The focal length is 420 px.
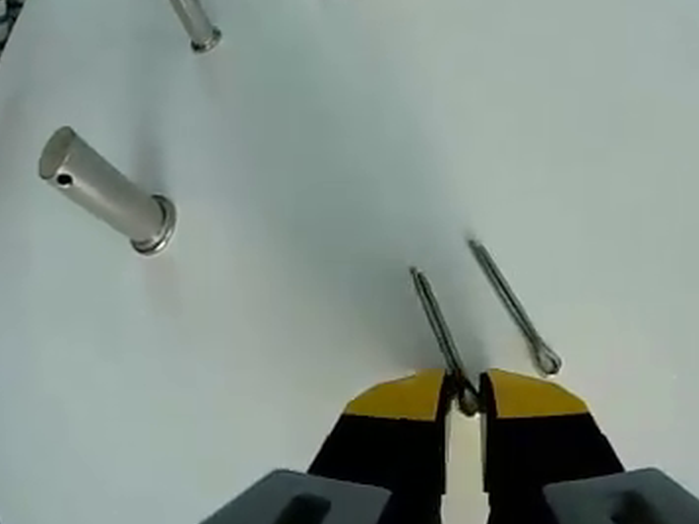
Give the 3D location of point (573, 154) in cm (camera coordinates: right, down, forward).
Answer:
(8.5, -4.0, 13.9)

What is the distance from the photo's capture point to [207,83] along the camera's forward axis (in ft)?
0.630

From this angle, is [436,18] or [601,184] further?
[436,18]

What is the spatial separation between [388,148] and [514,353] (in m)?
0.090

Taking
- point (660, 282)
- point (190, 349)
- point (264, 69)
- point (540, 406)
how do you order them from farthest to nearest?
point (264, 69), point (190, 349), point (660, 282), point (540, 406)

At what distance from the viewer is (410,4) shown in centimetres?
17.9

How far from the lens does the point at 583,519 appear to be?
4.5cm

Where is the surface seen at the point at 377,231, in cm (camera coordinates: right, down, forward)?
(1.0, -1.1, 14.9)

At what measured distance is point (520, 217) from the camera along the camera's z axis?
13.8 cm

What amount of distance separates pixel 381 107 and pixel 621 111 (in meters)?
0.104

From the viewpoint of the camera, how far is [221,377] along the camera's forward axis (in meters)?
0.148

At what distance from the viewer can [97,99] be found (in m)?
0.215

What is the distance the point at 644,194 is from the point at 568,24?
0.095 metres

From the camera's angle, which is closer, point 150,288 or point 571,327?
point 571,327

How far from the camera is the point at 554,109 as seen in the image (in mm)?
146

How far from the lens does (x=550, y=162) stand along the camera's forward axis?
0.460 ft

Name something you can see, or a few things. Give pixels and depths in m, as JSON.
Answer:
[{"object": "loose cotter pin", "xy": [438, 324], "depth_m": 0.135}]

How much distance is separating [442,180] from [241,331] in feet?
0.308
